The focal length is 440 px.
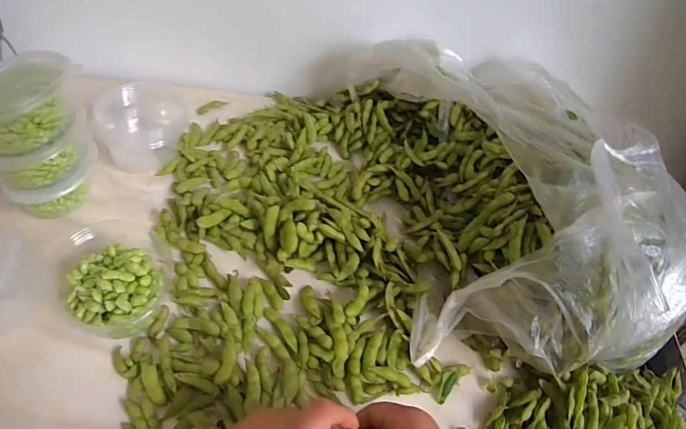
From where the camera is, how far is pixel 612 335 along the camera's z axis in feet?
1.13

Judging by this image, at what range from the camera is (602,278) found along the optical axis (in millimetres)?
340

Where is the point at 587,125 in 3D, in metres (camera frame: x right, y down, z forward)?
(0.363, -0.125, 0.565)

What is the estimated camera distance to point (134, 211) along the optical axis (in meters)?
0.47

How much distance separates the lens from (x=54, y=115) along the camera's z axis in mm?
315

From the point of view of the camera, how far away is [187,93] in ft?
2.09

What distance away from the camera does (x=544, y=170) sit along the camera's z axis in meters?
0.48

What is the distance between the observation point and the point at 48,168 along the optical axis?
0.35 m

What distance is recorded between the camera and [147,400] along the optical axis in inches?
12.55

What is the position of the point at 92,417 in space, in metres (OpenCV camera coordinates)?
(-0.200, 0.172, 0.293)

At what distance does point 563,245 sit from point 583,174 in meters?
0.13

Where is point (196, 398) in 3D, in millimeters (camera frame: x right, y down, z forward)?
(-116, 153, 326)

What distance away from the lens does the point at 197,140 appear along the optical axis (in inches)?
21.79

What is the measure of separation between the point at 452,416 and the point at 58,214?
0.46 metres
